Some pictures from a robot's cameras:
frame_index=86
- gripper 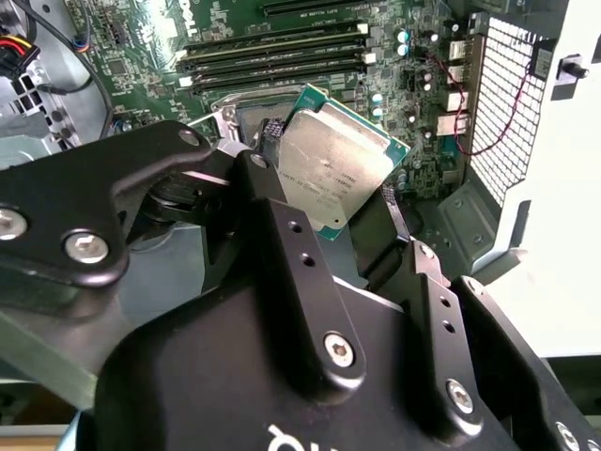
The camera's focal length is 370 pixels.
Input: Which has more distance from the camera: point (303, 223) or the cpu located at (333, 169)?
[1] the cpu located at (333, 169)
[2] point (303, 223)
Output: [1]
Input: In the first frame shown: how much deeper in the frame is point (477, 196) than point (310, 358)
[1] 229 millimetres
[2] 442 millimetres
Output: [1]
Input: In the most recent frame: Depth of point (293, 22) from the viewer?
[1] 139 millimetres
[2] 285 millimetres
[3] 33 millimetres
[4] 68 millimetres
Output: [2]
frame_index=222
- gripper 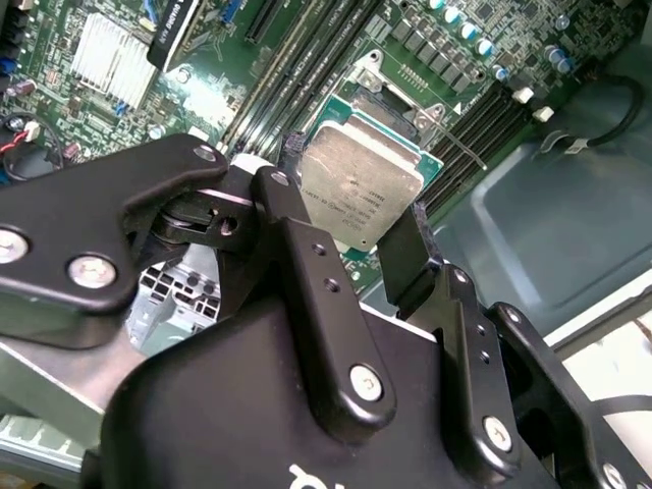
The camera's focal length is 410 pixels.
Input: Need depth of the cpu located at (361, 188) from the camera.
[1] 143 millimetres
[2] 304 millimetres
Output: [1]
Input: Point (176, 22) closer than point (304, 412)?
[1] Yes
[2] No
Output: [2]
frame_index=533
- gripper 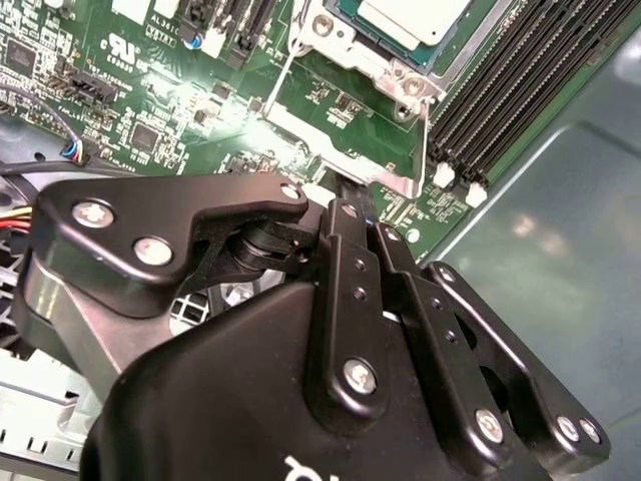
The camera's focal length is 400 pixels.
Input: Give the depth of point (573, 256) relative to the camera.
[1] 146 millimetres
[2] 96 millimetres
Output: [1]
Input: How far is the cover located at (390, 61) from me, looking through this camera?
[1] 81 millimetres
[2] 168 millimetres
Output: [2]
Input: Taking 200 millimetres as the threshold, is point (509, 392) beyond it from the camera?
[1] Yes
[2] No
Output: [2]
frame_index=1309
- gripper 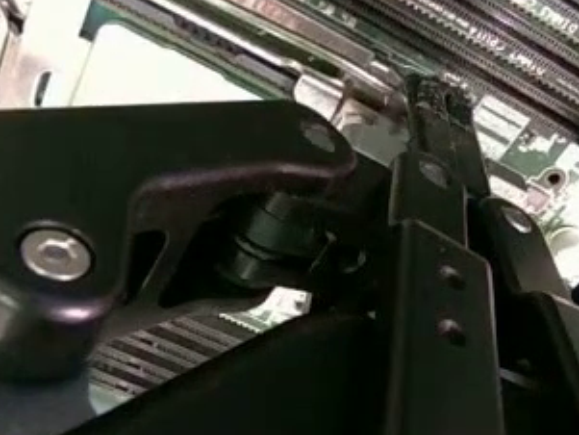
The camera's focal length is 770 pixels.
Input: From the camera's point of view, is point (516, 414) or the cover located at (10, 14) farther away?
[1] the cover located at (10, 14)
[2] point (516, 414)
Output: [1]
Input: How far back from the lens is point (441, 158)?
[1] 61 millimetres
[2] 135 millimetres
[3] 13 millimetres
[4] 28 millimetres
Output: [2]
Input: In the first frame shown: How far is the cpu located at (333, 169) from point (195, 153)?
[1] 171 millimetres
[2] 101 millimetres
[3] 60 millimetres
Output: [3]
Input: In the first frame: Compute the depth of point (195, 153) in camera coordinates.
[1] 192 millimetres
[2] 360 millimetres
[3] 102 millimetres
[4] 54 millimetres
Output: [3]
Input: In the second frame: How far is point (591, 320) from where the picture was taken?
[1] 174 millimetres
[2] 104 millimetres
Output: [1]
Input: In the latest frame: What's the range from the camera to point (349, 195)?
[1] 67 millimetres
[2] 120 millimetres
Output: [2]
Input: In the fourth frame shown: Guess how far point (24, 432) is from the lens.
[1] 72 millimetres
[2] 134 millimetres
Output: [1]
